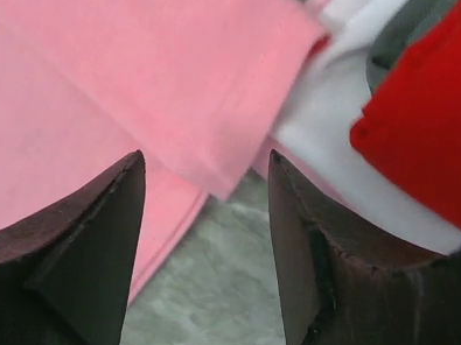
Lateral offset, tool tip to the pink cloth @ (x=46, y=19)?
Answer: Close to 3.1 inches left.
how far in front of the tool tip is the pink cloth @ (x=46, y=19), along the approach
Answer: I'd say 3.5 inches.
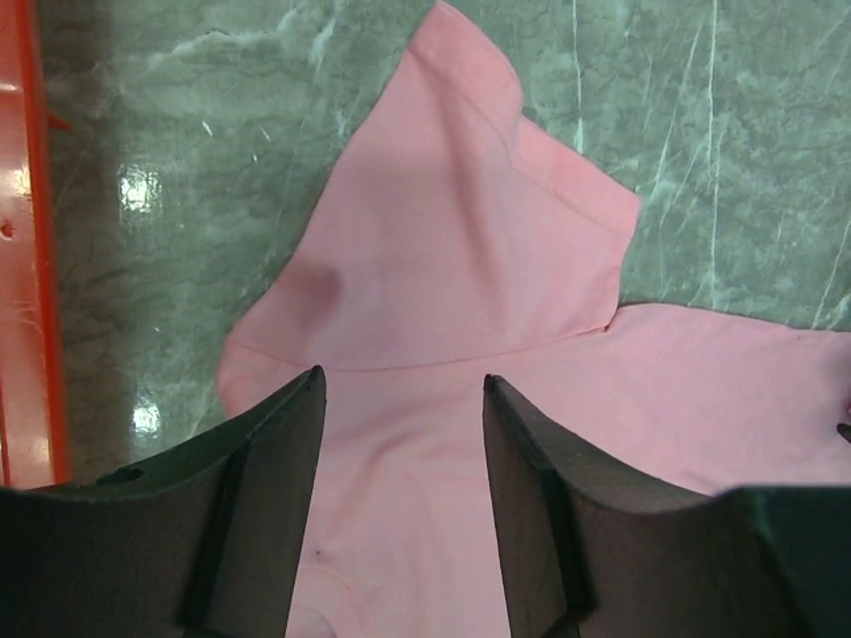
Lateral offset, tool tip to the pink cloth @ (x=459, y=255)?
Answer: Close to 0.9 inches right.
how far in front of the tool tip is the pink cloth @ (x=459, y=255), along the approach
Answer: I'd say 4.5 inches.
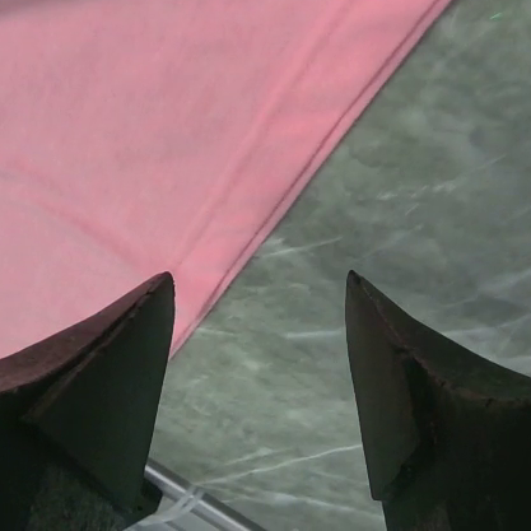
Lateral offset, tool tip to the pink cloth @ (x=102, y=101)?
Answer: Close to 2.2 inches left.
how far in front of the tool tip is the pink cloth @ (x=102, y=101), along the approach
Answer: I'd say 2.4 inches.
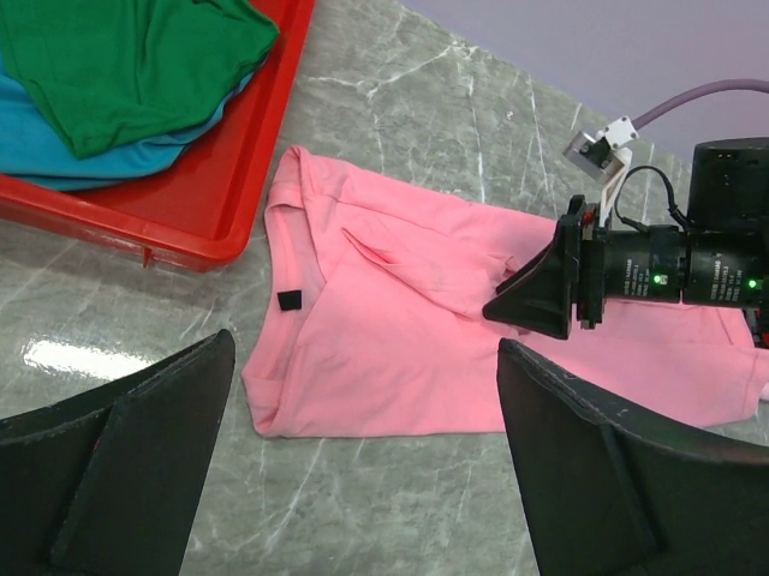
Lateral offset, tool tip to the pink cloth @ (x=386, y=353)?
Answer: Close to 0.3 inches right.
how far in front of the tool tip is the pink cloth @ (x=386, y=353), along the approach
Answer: I'd say 5.2 inches.
